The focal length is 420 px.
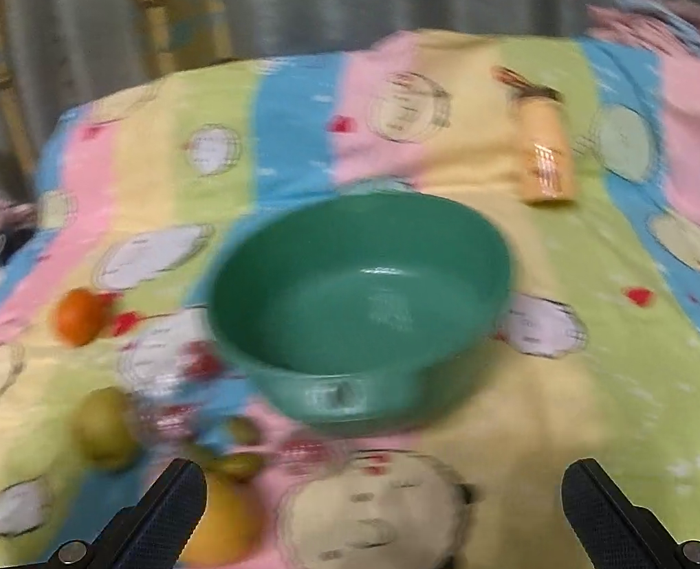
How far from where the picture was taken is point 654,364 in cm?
25.9

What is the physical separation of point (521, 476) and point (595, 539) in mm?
155

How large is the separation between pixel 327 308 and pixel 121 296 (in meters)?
0.261

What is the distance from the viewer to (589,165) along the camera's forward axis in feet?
1.580

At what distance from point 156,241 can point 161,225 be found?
5.0 centimetres

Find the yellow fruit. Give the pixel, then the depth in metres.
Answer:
[222, 521], 0.186 metres

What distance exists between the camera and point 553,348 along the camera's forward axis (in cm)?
28.5

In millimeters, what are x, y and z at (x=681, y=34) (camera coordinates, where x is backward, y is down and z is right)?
(-404, -401, 473)

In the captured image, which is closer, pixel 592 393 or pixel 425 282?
pixel 592 393

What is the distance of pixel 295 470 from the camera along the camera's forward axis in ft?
0.807

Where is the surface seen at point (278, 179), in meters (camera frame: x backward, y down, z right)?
(-0.576, -0.148, -0.100)

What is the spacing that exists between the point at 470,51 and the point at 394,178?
20.5 centimetres

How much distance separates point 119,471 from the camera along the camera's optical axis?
10.05 inches

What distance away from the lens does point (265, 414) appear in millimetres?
286

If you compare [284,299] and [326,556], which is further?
[284,299]

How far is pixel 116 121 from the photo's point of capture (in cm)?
57.8

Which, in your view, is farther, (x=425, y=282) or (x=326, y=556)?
(x=425, y=282)

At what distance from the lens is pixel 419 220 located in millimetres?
343
